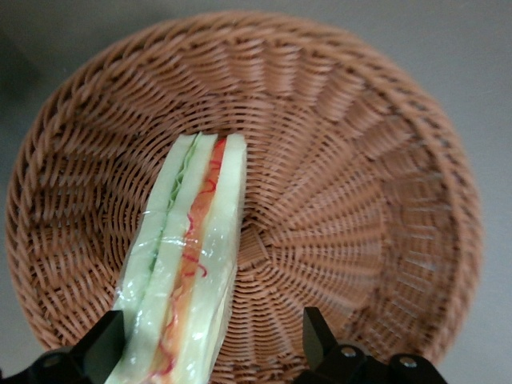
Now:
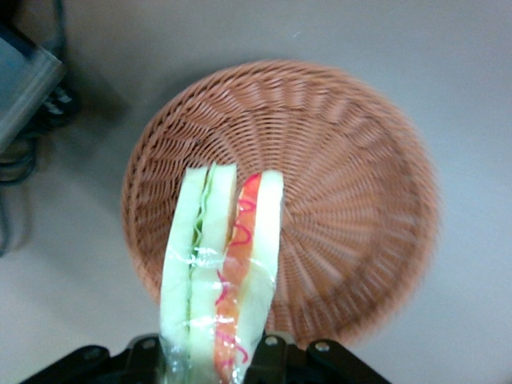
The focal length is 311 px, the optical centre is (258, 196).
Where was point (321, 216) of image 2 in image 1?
[308, 251]
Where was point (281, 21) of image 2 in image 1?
out of view
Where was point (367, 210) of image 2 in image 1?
[372, 247]
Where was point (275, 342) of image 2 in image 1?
on the gripper
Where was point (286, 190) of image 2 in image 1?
[261, 211]
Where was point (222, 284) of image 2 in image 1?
moved
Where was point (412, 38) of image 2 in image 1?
[452, 9]
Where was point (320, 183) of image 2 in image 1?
[310, 206]
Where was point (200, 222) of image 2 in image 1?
moved
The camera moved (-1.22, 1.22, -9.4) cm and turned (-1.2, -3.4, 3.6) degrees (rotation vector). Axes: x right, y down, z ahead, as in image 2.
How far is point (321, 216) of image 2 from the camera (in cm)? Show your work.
Match in image 1: (308, 251)
Lens distortion: small
With the camera's turn undone = (308, 251) rotated by (1.2, 3.4, -3.6) degrees = (330, 241)
Shift in y = 241 - 216 = 25 px
Pixels from centre = 241 - 196 = 45 px
Depth = (focal length × move down - pixels from centre × move ahead) / shift = (311 × 1.22 - 45 × (-9.4)) / 25 = (379.42 - (-423)) / 25 = 802.42 / 25 = 32.1 cm
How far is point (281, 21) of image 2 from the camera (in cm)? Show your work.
Match in image 1: out of view, so can't triangulate
Depth ≈ 28.8 cm
